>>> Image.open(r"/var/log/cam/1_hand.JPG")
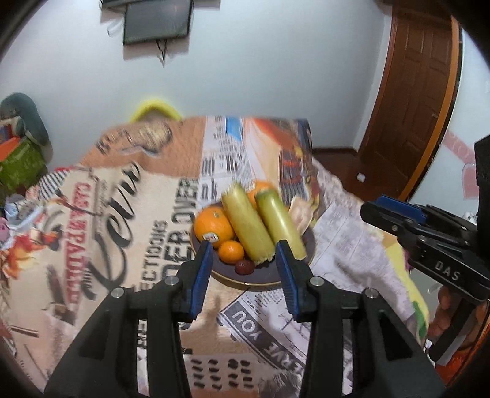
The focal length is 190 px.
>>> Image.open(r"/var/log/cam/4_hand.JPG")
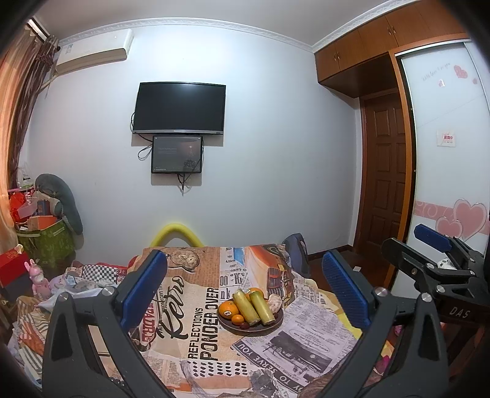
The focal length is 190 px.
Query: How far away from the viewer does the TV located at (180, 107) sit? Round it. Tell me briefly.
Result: Maybe 1.30 m.
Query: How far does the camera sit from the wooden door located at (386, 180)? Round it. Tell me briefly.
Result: Estimated at 1.69 m.
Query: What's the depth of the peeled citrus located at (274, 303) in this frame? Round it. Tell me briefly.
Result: About 0.50 m from the camera.
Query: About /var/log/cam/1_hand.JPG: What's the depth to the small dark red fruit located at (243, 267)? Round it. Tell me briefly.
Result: The depth is 0.24 m.
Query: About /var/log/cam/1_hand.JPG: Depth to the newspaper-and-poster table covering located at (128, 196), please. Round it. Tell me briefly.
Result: Its depth is about 0.30 m.
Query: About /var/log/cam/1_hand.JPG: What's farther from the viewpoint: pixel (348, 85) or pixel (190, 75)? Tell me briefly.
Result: Pixel (348, 85) is deeper.
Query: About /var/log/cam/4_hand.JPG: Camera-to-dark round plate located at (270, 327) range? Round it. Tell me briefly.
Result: It's about 0.41 m away.
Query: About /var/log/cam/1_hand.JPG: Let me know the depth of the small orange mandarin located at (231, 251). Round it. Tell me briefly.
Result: 0.24 m.
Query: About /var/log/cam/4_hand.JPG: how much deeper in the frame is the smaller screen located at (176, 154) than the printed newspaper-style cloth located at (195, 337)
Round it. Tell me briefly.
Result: It's 0.97 m farther away.
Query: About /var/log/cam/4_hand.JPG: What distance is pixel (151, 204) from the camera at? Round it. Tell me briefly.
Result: Close to 1.40 m.
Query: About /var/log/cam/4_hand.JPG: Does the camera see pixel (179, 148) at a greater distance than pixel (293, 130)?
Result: No
